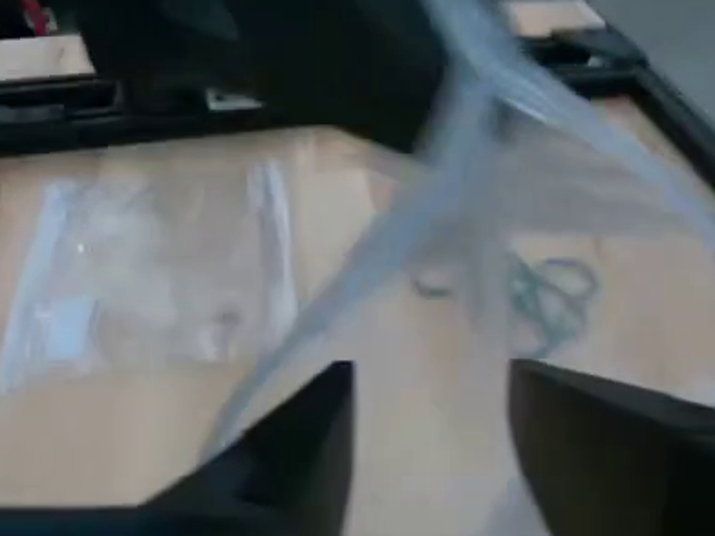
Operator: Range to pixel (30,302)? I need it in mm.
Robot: 331
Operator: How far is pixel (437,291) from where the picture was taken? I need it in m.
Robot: 0.33
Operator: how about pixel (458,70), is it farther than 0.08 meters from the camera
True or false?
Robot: false
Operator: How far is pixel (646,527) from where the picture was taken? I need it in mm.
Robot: 62
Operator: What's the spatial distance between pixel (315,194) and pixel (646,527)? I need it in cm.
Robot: 34
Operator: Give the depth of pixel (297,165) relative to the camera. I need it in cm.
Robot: 41
